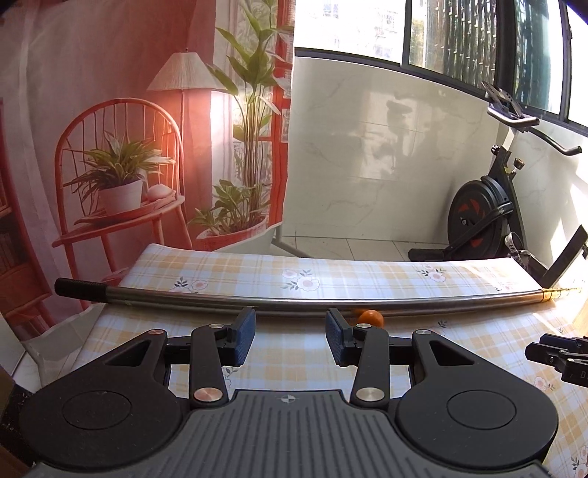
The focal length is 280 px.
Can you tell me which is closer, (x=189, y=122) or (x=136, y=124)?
(x=136, y=124)

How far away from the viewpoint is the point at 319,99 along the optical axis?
3.921 ft

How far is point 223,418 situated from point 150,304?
1.228 feet

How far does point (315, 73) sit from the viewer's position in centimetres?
112.7

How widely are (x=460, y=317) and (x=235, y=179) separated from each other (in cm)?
86.8

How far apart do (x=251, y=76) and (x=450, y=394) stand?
103.7 cm

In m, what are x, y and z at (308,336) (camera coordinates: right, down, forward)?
(0.027, 0.119, 0.362)

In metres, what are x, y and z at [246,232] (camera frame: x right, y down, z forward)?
(-0.179, -0.069, 1.137)

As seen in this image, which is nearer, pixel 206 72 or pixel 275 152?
pixel 206 72

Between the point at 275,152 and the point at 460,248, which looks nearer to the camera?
the point at 275,152

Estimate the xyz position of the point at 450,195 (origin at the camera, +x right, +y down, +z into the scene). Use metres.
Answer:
(0.989, -0.329, 1.459)

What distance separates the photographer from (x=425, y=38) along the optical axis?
112.2 cm

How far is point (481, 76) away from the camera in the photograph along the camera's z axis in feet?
4.006

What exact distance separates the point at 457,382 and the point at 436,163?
162.5 cm

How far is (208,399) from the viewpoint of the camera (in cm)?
5.9

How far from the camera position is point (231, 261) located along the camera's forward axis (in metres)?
0.510

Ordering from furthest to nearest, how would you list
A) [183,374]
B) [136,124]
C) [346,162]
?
[346,162], [136,124], [183,374]

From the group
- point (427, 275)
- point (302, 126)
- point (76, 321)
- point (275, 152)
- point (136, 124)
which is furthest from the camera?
point (302, 126)

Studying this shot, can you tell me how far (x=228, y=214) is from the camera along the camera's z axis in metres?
1.042

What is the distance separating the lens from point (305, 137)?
1.289m

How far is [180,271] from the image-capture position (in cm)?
46.5

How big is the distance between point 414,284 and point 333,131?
103.8cm

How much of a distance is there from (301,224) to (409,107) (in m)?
0.890
